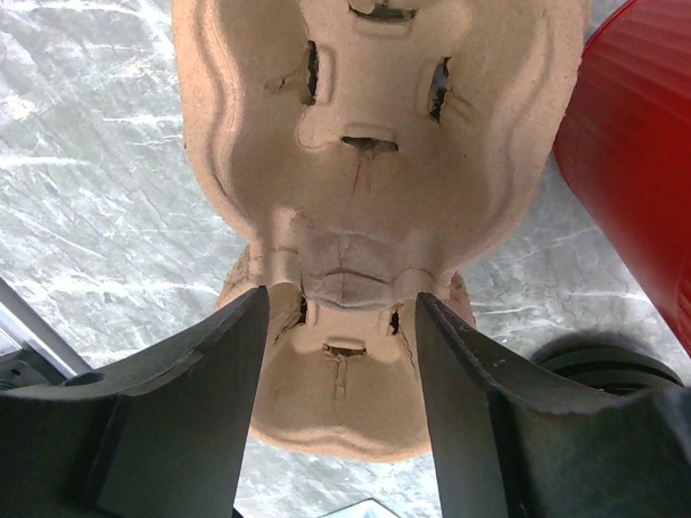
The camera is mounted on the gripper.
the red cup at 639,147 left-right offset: 8.3 cm to the right
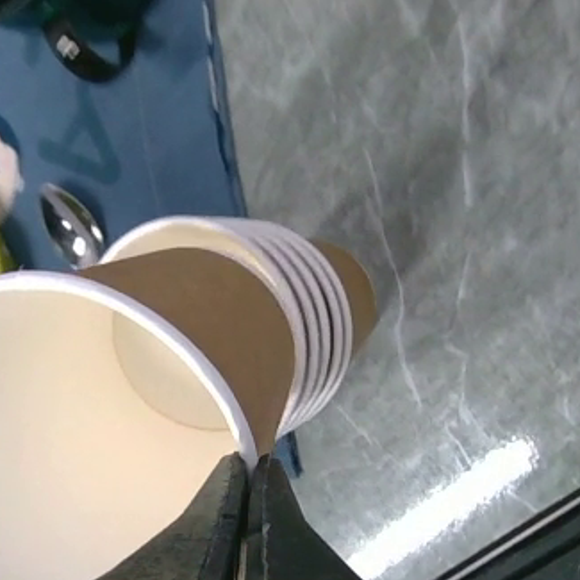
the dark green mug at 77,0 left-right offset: 8.9 cm to the left
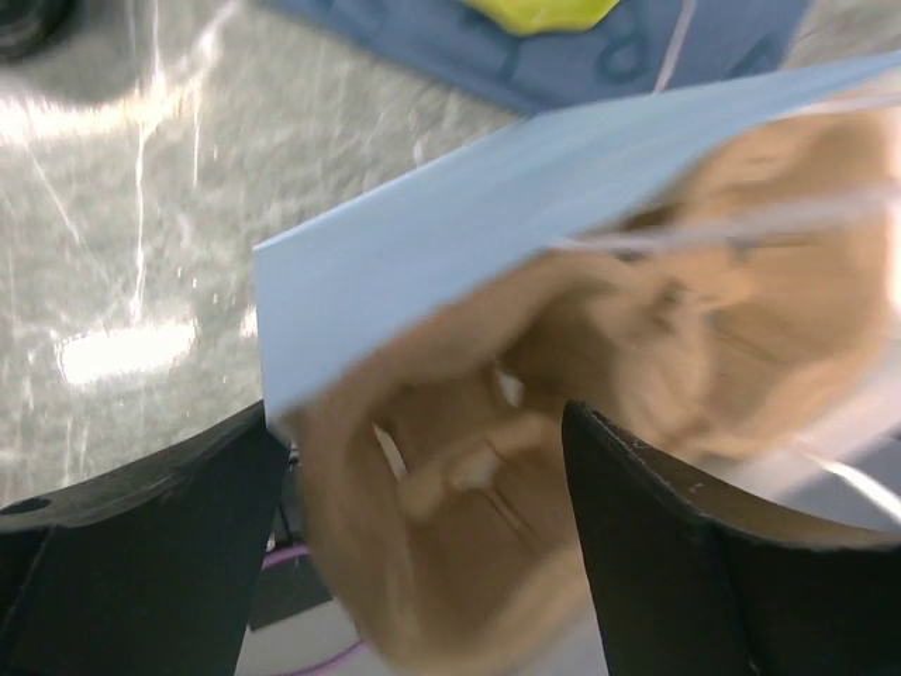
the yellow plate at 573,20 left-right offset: 8.4 cm to the right
